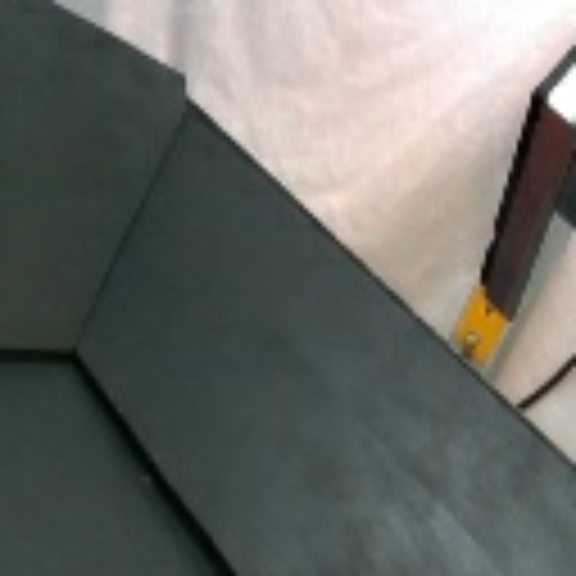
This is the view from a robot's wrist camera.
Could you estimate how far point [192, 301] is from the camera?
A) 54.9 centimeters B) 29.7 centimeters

A) 54.9 centimeters

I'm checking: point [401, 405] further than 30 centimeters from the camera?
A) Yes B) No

A) Yes

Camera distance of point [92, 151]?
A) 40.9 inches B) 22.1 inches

B) 22.1 inches

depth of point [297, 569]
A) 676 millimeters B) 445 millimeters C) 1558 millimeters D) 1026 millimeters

B) 445 millimeters

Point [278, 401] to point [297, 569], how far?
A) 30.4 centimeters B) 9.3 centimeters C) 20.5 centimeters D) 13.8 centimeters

B) 9.3 centimeters

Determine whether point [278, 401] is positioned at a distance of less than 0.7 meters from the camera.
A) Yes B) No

A) Yes

